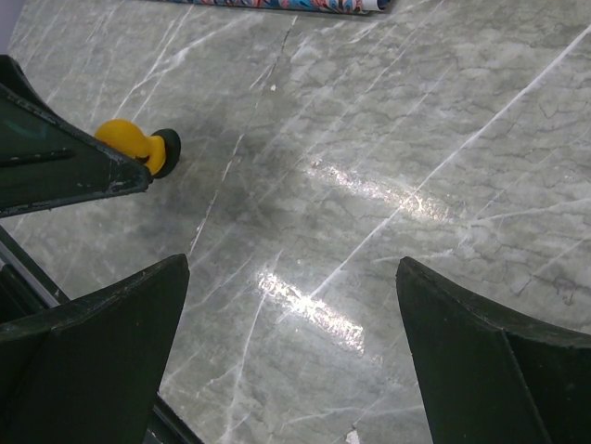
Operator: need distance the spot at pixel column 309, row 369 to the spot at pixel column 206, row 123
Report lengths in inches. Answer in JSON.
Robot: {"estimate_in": 8.4}
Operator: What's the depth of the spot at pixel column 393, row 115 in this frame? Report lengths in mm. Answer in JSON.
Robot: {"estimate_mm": 230}
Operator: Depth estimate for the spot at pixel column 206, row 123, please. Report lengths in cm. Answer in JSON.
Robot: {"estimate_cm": 31.1}
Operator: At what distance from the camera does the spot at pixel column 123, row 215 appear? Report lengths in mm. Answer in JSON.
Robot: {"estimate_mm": 343}
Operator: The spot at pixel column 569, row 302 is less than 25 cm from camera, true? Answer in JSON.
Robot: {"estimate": true}
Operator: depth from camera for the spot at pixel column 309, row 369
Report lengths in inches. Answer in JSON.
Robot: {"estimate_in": 9.0}
